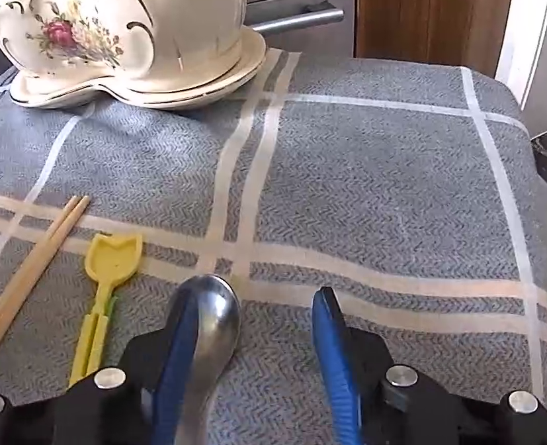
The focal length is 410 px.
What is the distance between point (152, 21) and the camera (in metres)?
0.165

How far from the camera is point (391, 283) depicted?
0.483 feet

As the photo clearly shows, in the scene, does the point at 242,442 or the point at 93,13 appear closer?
the point at 242,442

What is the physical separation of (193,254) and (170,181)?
46 millimetres

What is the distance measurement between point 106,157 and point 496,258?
0.196m

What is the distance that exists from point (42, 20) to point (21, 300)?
0.489 feet

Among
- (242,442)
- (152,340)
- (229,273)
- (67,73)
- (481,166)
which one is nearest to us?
(152,340)

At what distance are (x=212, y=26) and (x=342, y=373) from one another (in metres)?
0.169

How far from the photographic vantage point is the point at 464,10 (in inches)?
27.24

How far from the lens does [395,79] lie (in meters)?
0.234

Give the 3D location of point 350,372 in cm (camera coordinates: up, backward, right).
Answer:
(-3.3, -8.4, 1.7)

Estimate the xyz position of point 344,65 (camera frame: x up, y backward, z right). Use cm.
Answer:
(10.0, -24.5, 4.7)

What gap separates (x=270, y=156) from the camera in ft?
0.635

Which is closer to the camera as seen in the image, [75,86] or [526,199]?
[526,199]

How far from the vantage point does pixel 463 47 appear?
0.766 meters

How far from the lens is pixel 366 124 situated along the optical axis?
206 millimetres

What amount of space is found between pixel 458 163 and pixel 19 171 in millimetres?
243

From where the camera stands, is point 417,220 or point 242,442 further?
point 417,220

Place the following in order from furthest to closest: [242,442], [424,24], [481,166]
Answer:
[424,24] → [481,166] → [242,442]

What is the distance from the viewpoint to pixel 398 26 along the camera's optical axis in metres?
0.665

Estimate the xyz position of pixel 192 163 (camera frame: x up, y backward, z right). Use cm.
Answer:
(2.8, -19.0, -3.8)

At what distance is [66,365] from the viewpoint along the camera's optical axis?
5.25 inches

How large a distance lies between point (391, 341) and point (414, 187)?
0.074m
